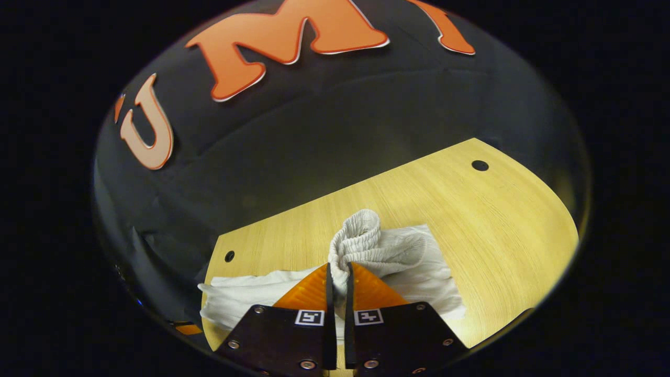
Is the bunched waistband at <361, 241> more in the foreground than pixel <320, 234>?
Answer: yes
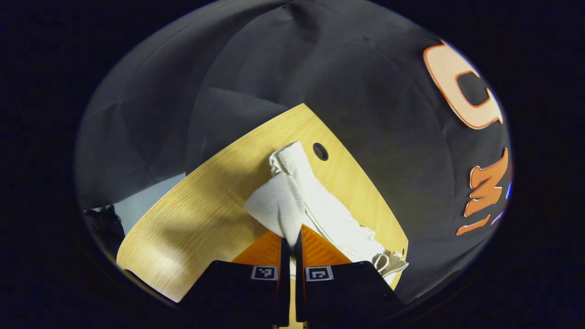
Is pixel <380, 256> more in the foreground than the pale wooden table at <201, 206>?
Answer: no
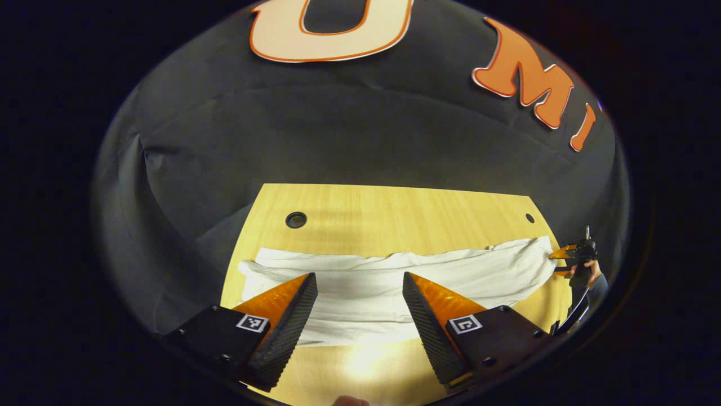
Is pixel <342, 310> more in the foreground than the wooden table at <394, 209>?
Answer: yes
